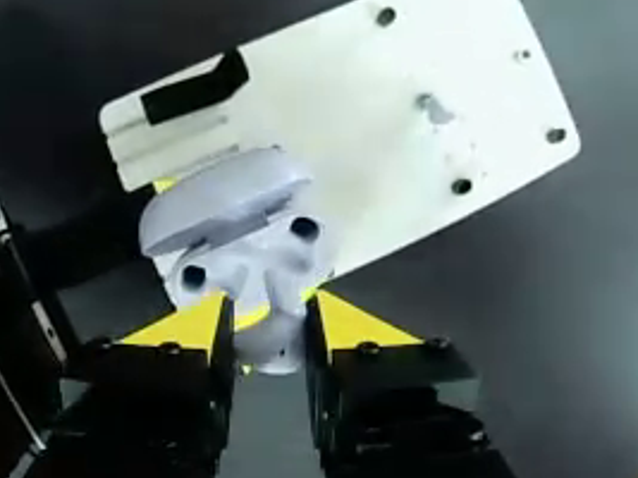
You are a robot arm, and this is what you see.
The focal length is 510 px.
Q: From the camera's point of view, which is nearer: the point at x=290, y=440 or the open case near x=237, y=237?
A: open case near x=237, y=237
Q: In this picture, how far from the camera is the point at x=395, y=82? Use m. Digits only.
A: 0.311
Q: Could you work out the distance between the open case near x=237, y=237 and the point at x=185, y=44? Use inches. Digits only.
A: 8.7
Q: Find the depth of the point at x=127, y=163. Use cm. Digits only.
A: 30.6
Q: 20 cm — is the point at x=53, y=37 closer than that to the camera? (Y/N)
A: N.
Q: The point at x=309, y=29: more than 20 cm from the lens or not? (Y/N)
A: Y.
